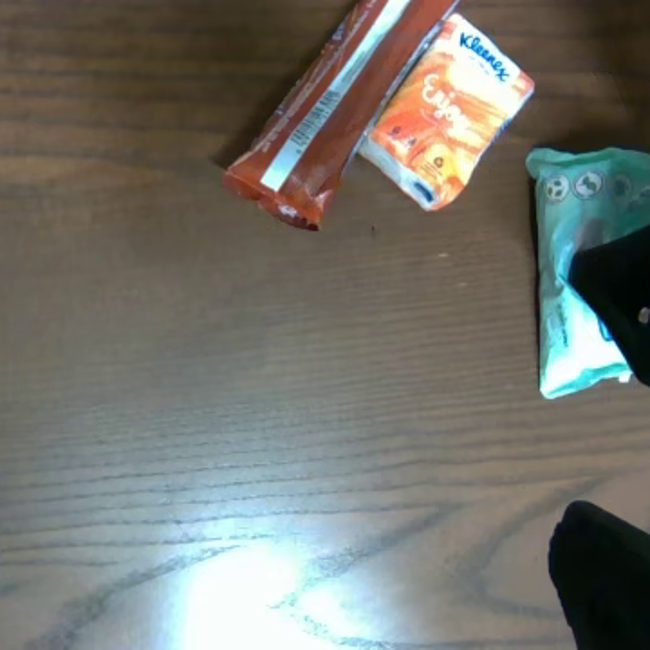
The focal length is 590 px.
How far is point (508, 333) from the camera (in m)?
0.302
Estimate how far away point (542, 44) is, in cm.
30.1
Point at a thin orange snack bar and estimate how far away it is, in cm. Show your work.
Position in the image: (464, 92)
Edge pixels: (399, 183), (495, 48)
Size in pixels = √((495 − 399)² + (183 − 48)²) = 166 px
Real size ≈ 7.3 cm
Distance from the camera = focal length × real size / size in pixels = 590 × 7.3 / 166 = 25.9 cm
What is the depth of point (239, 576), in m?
0.288
